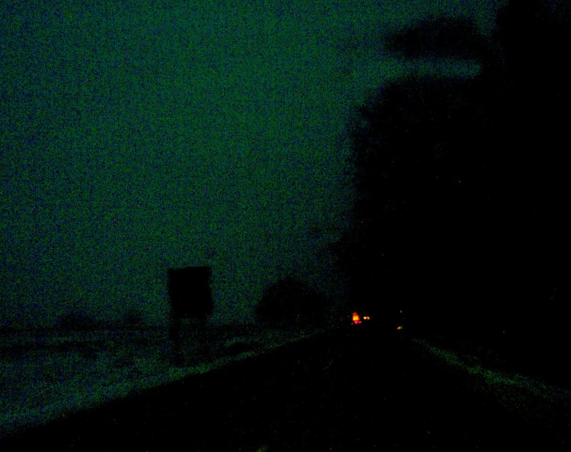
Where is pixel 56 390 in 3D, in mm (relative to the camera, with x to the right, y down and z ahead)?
(-5610, 4133, 11584)

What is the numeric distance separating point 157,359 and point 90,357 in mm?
3596

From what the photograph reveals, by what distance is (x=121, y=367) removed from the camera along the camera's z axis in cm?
1583

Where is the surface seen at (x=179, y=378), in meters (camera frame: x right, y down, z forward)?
(-2.72, 4.03, 11.77)

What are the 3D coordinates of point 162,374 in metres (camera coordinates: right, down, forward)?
(-3.68, 4.54, 13.73)

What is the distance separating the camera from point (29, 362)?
1762cm

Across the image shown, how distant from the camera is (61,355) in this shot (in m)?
20.6

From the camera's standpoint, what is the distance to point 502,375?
9.58 m

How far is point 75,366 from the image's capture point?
1572 centimetres

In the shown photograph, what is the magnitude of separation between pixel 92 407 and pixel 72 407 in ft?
1.05

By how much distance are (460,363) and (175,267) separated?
468 inches

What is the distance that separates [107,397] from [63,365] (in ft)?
26.8

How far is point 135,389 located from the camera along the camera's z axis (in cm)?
971

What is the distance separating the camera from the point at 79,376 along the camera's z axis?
13.4 metres

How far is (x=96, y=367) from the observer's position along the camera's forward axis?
52.9ft

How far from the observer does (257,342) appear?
33704 millimetres

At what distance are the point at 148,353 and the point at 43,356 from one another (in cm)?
404

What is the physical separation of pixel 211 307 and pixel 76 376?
5.99 m
